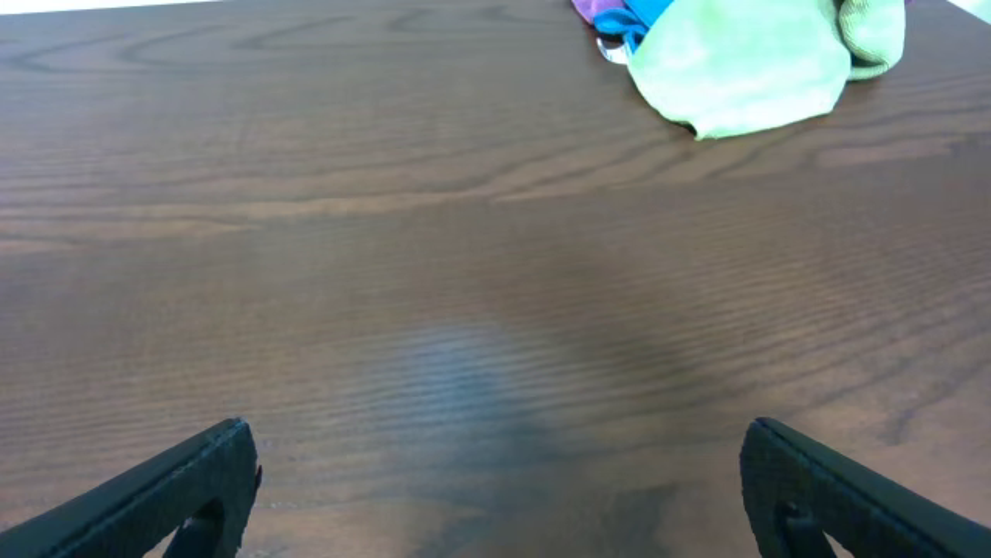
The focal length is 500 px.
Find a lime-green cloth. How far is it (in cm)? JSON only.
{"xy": [745, 64], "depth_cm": 38.4}
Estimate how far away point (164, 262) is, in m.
0.286
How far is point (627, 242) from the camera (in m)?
0.294
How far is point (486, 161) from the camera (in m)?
0.340
